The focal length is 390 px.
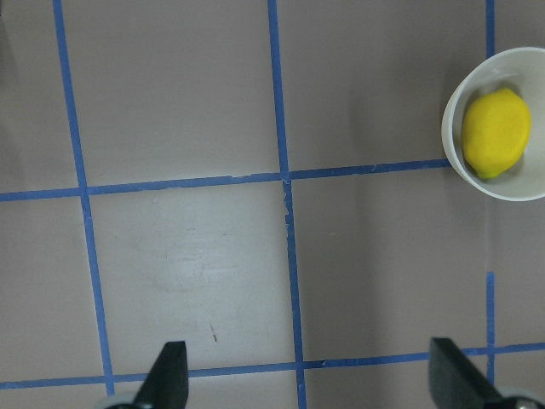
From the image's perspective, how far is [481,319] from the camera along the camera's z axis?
491 millimetres

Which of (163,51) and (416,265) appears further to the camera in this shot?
(416,265)

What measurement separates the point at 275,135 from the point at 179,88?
0.402 ft

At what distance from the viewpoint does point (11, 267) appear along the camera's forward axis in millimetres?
479

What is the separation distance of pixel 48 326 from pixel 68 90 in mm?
288

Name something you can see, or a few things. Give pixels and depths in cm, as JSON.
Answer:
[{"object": "bowl", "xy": [453, 149], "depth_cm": 40.7}]

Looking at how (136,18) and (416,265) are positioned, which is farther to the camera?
(416,265)

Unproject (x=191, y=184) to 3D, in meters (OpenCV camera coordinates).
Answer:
(-0.099, -0.026, 0.467)

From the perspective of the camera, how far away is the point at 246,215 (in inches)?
18.60

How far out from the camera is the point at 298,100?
455 mm

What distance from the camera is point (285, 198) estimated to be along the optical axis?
1.541ft

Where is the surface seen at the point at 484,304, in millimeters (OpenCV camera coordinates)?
(260, 122, 488)

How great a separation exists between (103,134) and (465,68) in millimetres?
424

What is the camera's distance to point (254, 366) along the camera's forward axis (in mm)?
498

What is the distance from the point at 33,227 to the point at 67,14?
0.821ft

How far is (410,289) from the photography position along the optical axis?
0.485 metres

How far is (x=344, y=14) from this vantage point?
1.451ft

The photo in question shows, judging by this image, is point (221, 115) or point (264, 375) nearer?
point (221, 115)
